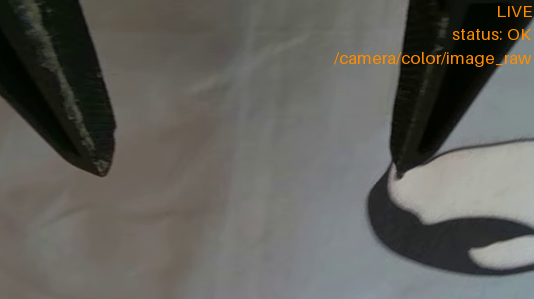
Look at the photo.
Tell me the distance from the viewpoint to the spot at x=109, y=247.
approx. 191 mm

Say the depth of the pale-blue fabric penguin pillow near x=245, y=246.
approx. 180 mm

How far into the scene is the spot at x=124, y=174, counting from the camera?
approx. 180 mm

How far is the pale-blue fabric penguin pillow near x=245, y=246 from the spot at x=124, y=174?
approx. 47 mm

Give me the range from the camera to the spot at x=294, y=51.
approx. 158 mm

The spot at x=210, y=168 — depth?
approx. 171 mm

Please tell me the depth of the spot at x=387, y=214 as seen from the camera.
approx. 184 mm

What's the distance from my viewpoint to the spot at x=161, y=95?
approx. 166 mm

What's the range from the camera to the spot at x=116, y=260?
approx. 193 mm

